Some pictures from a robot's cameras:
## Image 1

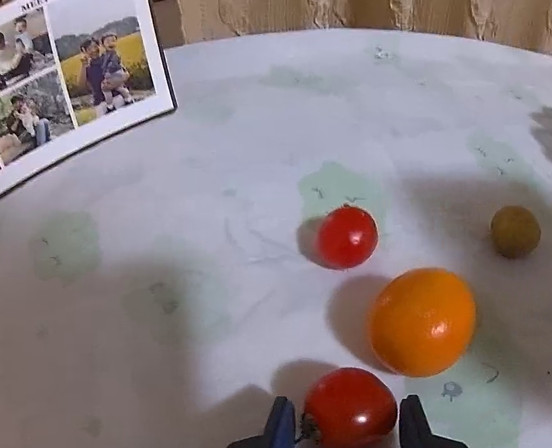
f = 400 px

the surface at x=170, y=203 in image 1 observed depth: 22.0cm.
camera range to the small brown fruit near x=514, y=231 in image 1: 16.5cm.
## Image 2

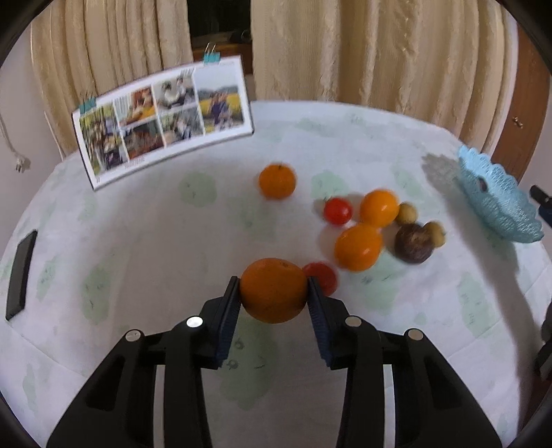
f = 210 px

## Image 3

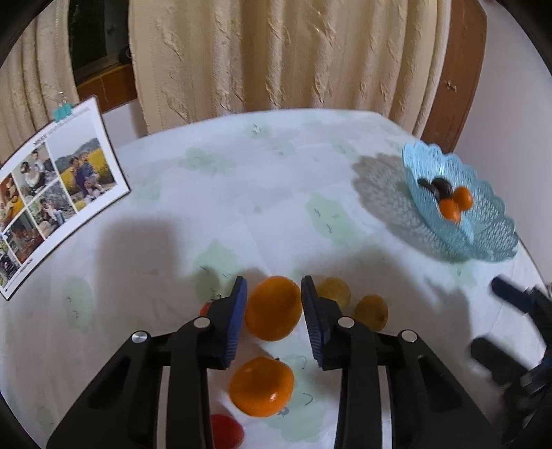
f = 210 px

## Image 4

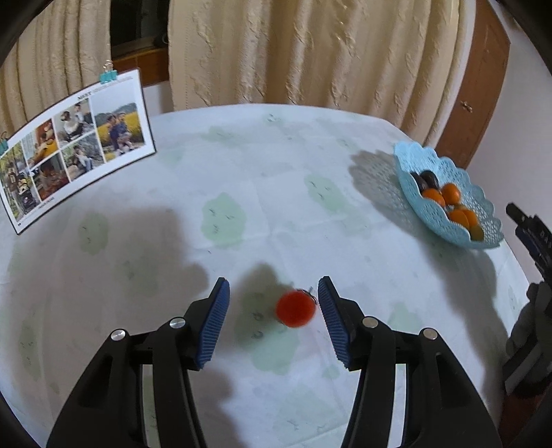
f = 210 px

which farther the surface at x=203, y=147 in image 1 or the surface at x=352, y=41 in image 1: The surface at x=352, y=41 in image 1.
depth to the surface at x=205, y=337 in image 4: 7.4cm.
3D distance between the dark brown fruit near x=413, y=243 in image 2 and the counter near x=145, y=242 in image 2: 25.1cm.
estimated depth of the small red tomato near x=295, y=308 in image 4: 12.8cm.
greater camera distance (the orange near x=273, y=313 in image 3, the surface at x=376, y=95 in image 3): The surface at x=376, y=95 in image 3.
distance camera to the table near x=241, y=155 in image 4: 28.0cm.
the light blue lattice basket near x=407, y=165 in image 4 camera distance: 28.1cm.
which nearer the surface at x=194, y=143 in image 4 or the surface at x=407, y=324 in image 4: The surface at x=407, y=324 in image 4.
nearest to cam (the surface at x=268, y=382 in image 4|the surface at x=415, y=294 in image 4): The surface at x=268, y=382 in image 4.
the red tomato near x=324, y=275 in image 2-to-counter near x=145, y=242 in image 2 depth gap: 4.7cm.
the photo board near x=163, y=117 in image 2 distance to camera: 25.8cm.
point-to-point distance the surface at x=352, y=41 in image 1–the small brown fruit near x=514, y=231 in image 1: 31.1cm.
